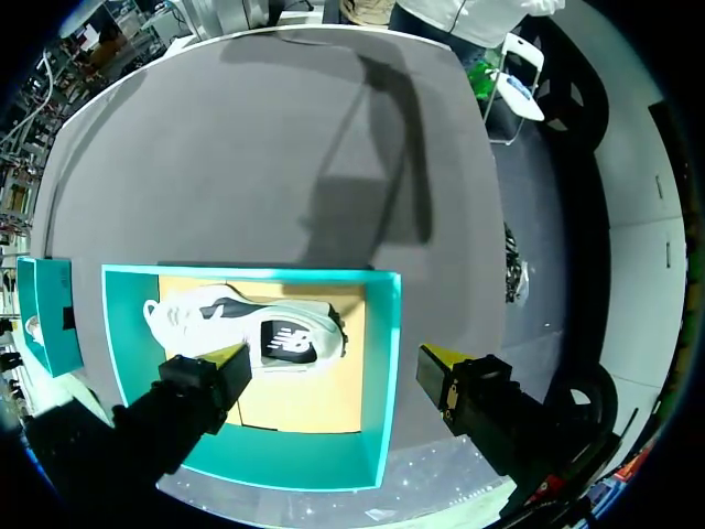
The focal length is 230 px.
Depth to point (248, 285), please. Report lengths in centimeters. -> approximately 33 centimeters
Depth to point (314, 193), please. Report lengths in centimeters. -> approximately 35 centimeters
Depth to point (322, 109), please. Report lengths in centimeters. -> approximately 35 centimeters
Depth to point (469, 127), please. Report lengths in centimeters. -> approximately 38 centimeters
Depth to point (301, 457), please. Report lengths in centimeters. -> approximately 26 centimeters
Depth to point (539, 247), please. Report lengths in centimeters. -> approximately 129 centimeters
